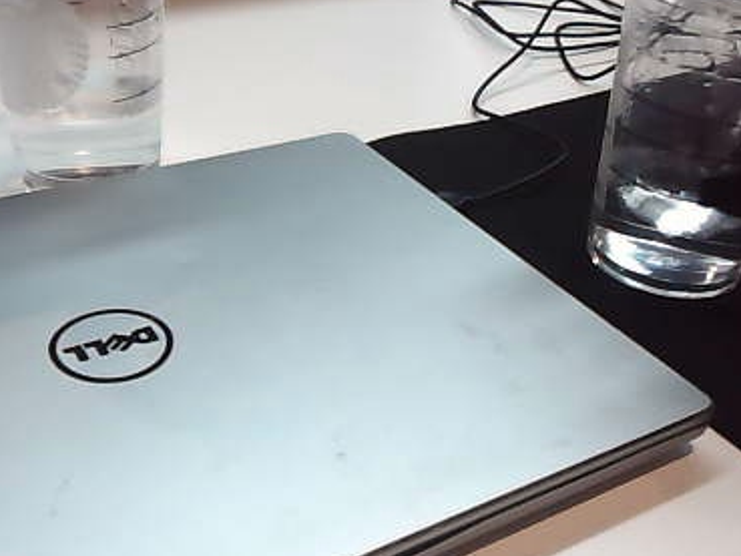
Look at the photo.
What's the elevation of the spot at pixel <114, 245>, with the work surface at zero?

roughly 20mm

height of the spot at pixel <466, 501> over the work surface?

roughly 18mm

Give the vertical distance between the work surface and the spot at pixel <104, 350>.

roughly 20mm

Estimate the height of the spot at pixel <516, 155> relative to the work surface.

roughly 0mm

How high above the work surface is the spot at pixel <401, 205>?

roughly 19mm

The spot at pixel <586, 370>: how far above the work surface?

roughly 19mm

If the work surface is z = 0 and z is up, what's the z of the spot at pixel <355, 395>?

roughly 19mm

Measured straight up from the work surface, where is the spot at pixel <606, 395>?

roughly 19mm

